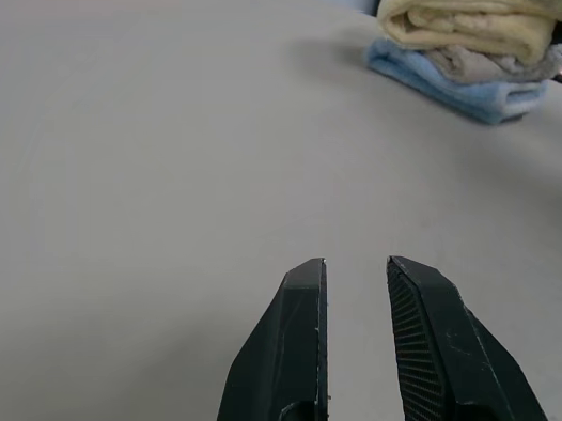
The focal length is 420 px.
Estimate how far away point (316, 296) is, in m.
0.076
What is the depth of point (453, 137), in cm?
34.7
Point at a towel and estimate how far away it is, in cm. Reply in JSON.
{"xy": [462, 65], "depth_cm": 37.8}
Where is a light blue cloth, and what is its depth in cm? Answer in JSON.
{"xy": [493, 103], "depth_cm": 36.8}
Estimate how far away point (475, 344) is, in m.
0.066
